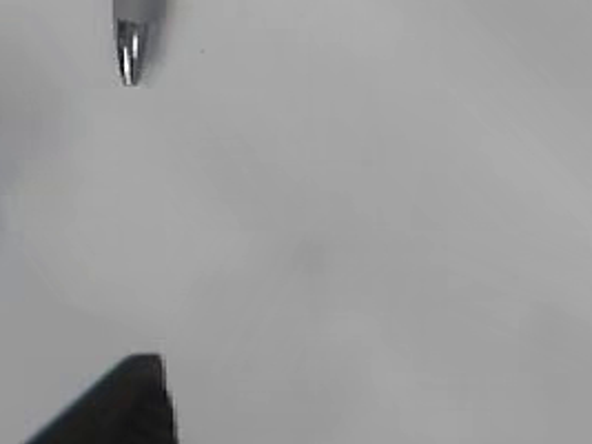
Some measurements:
What distance separates the spot at (1, 183) from the camera (cm)? 29.3 centimetres
How far is the spot at (331, 231) from where the picture was taken (cm)? 28.5 centimetres
Could you estimate how far the spot at (107, 200) is from the camera (cm)? 29.0 centimetres
camera to the spot at (211, 163) distance pls
Report lengths in cm. 28.4 centimetres
Camera-to-spot at (411, 220) range (cm)? 28.1 centimetres
From this vantage point, how far off is the spot at (542, 185) (cm)? 27.4 centimetres
